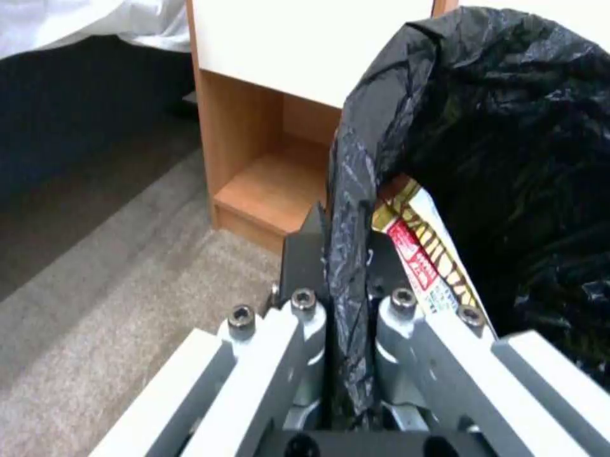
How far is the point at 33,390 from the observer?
45.7 cm

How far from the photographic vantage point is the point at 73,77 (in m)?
0.483

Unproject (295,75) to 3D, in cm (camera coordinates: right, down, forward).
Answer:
(-1.3, -16.8, 45.6)

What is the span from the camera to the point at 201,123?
0.591 m

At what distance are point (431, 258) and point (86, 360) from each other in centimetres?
54.9

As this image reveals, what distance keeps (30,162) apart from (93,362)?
24.7 cm

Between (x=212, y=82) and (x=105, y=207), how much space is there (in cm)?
38.6

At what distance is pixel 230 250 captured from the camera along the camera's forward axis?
663 mm

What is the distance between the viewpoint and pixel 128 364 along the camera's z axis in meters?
0.490

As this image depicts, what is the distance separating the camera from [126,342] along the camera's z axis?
514 mm

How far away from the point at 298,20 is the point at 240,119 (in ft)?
0.956

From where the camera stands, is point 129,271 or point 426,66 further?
point 129,271

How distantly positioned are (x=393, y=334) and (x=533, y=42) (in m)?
0.133

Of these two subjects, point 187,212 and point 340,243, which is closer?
point 340,243

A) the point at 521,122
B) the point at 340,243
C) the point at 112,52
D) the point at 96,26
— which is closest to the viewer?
the point at 340,243

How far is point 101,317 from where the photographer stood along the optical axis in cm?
54.1

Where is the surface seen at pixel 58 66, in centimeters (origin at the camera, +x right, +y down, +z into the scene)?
(-37.0, -18.2, 46.2)

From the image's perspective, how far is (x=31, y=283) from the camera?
0.582 metres

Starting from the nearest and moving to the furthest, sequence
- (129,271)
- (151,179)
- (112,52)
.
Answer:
(112,52)
(129,271)
(151,179)

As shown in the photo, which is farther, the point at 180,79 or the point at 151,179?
the point at 151,179

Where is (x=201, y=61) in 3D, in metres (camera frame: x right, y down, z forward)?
(-0.174, -0.212, 0.523)

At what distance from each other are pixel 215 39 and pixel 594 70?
1.557 ft

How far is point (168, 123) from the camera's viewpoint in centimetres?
103.3
